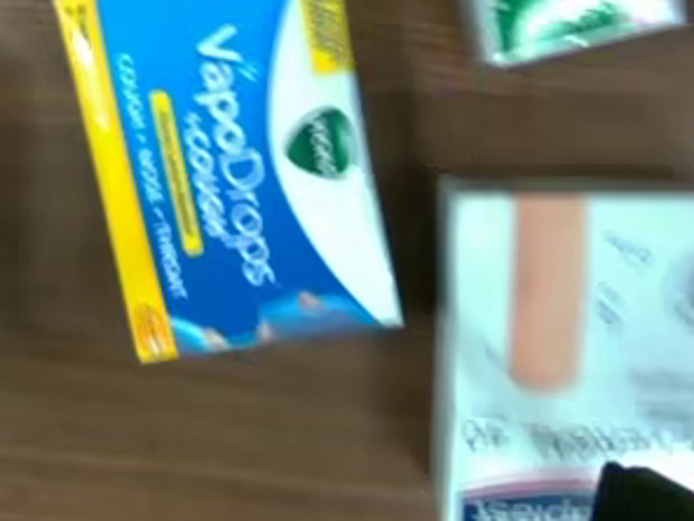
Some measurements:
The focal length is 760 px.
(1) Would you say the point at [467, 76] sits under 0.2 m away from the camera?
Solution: No
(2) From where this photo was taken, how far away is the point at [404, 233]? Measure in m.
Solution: 0.246 m from the camera.
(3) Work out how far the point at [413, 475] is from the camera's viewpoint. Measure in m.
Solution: 0.264 m or so.
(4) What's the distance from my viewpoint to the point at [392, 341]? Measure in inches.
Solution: I'd estimate 10.0 in.
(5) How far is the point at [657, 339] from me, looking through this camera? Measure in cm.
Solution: It's 21.3 cm away.
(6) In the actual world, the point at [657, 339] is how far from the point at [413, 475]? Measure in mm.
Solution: I'd say 94 mm.
